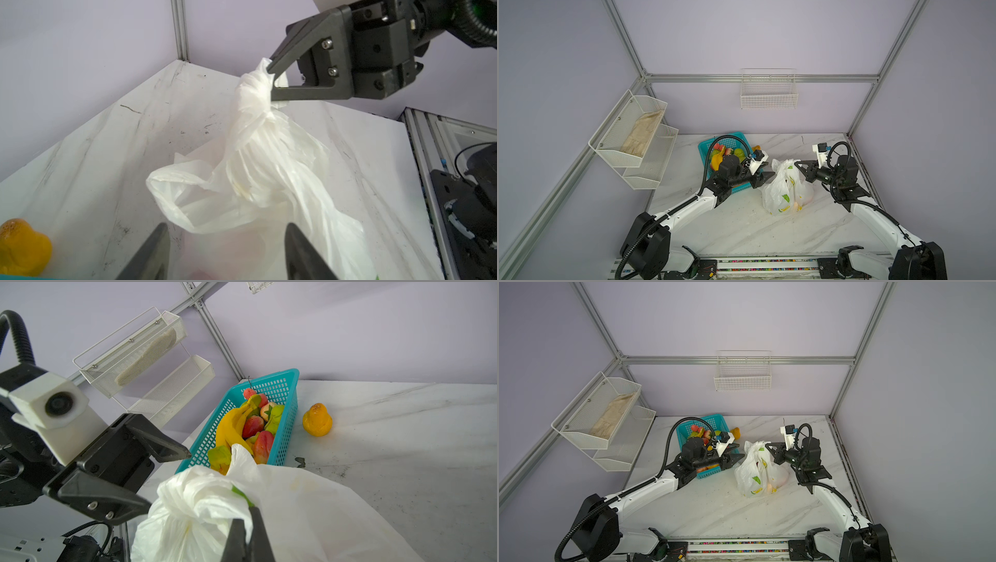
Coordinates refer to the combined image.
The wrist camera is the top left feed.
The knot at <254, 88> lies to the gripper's right.
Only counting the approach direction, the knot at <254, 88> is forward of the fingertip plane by 7.4cm.
